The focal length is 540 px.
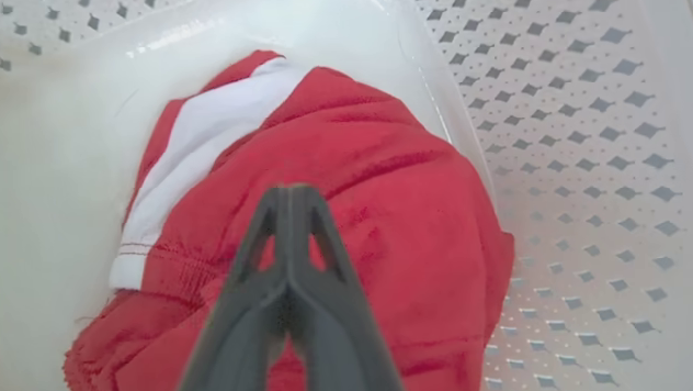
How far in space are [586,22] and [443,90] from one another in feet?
0.240

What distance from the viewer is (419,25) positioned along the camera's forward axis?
0.257 metres

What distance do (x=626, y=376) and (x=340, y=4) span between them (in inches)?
7.68

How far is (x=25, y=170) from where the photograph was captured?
205 millimetres

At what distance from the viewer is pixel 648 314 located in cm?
19.5

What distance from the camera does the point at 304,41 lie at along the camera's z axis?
0.828 ft

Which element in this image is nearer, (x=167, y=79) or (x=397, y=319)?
(x=397, y=319)

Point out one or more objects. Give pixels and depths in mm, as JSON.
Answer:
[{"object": "clothing", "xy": [406, 185], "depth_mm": 192}]

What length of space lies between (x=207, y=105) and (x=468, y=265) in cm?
11.7

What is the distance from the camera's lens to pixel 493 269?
8.50 inches

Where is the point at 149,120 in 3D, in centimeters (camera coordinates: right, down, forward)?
(-8.5, -3.3, 22.4)

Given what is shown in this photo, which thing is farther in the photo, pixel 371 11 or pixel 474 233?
pixel 371 11

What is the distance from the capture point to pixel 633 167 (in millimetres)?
211

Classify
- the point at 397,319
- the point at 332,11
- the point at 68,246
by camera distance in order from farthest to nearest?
1. the point at 332,11
2. the point at 68,246
3. the point at 397,319

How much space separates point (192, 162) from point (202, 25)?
0.073 m

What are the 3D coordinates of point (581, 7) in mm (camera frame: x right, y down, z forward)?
(87, -70, 202)

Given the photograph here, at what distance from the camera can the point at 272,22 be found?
0.247 metres

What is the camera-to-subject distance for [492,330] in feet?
0.692
